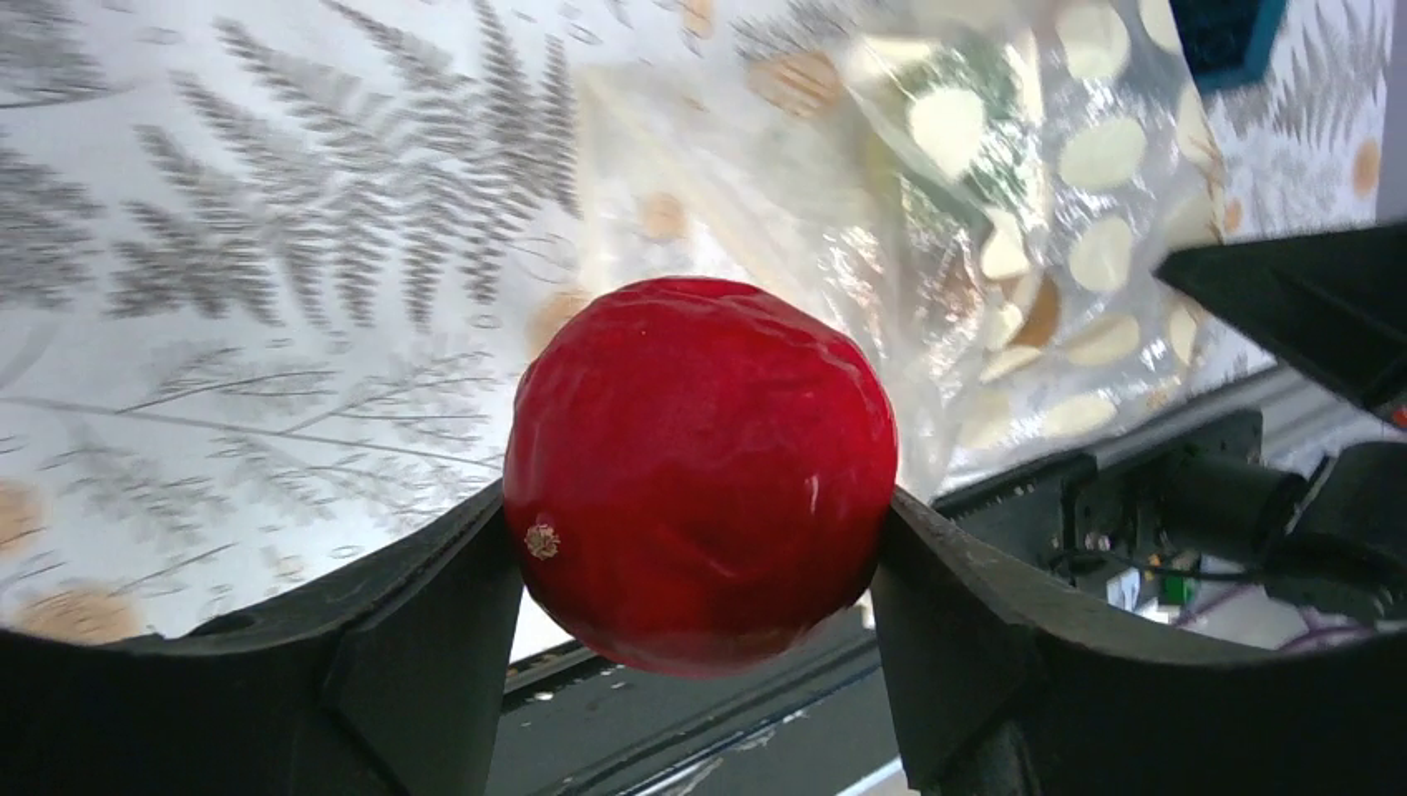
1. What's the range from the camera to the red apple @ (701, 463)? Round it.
4 in
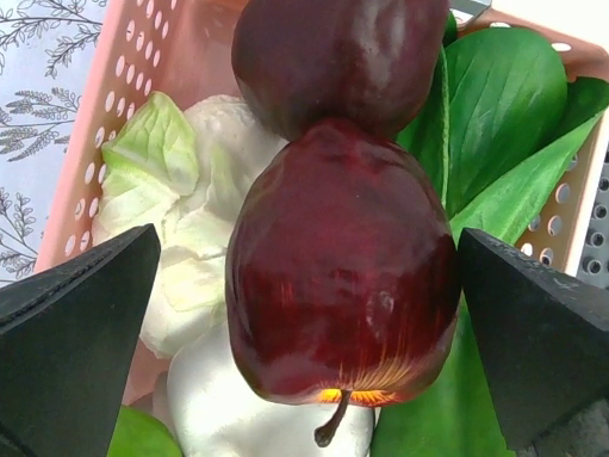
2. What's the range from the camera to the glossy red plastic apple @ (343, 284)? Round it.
5 in
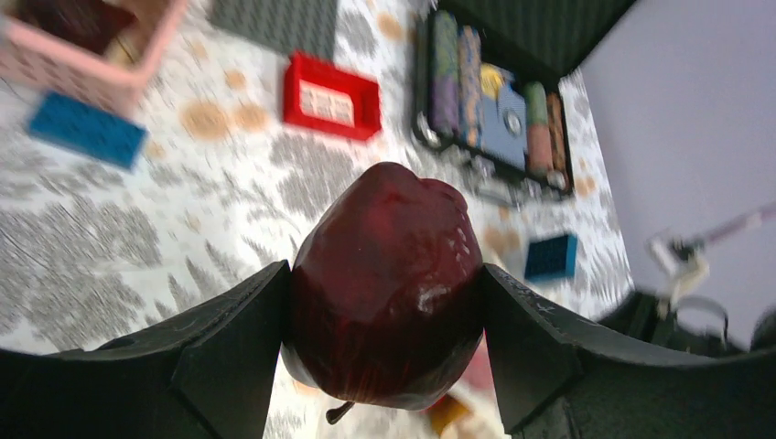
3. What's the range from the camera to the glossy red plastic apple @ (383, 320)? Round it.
4 in
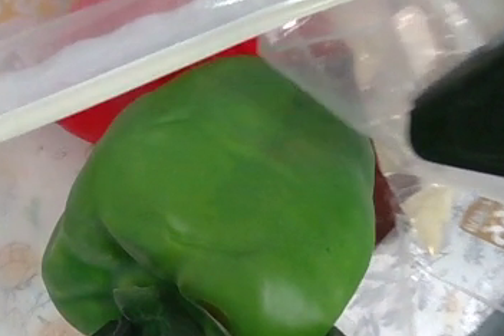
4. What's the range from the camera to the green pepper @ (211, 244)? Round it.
5 in
